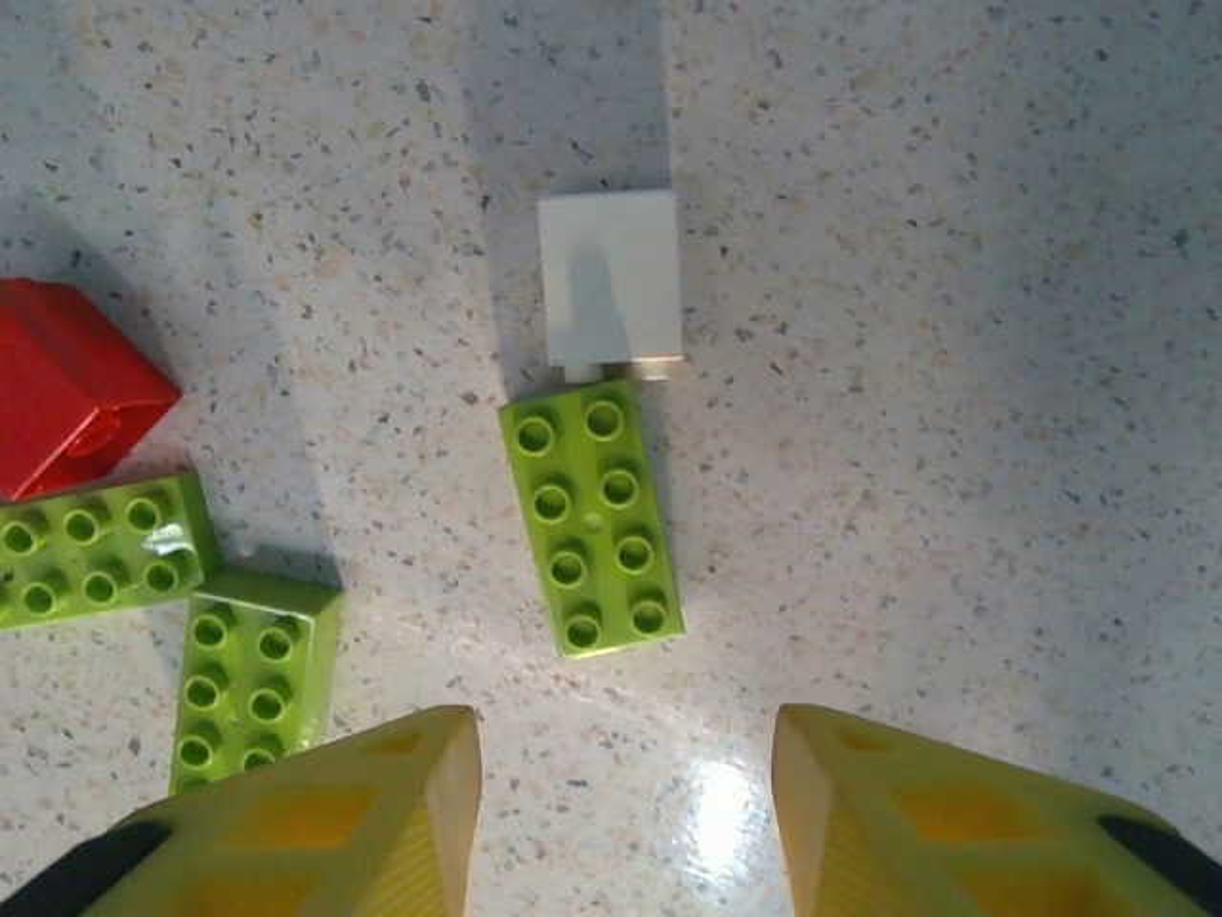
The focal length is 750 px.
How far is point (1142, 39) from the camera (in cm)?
17.6
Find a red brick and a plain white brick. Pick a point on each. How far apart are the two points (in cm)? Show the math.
Red brick: at (67, 413), depth ≈ 16.0 cm
Plain white brick: at (610, 277), depth ≈ 17.1 cm
Gap across the image ≈ 12.1 cm
Depth gap = 17.1 - 16.0 = 1.1 cm
Total distance = √(gap across the image² + depth gap²) = √(12.1² + 1.1²) = 12.1 cm
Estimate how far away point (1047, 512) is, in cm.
19.5
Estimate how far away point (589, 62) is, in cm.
17.7
